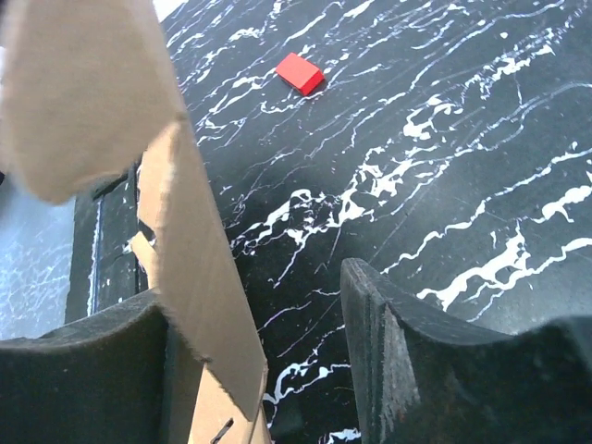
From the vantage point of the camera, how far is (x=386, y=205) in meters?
0.278

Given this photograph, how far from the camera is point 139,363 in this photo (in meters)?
0.091

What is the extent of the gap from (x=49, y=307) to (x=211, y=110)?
331 mm

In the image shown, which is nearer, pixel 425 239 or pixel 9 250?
pixel 425 239

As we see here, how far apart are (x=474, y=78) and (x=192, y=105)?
35.5 centimetres

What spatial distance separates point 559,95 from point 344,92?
175mm

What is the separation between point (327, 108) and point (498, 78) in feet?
0.483

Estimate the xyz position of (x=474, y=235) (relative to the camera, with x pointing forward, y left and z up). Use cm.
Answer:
(23.5, -11.5, -0.6)

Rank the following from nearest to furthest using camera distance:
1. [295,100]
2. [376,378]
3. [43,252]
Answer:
[376,378], [295,100], [43,252]

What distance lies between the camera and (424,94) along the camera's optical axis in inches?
11.93

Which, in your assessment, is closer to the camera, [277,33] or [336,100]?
[336,100]

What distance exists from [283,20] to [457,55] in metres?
0.255

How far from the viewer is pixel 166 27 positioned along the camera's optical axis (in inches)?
26.43

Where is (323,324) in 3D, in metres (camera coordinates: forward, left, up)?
(0.263, -0.019, -0.071)

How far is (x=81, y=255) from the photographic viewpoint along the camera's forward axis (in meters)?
0.478

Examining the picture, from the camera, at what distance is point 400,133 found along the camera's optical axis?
0.981 feet

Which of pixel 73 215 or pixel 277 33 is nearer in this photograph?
pixel 277 33

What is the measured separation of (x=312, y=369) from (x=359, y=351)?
149 mm

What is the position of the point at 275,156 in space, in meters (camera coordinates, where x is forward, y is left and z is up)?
(0.365, 0.022, 0.069)

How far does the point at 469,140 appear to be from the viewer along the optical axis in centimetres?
26.5

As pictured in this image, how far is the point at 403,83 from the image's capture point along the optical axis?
0.320 metres

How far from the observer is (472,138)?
264 millimetres

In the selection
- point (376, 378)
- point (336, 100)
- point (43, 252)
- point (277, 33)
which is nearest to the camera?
point (376, 378)
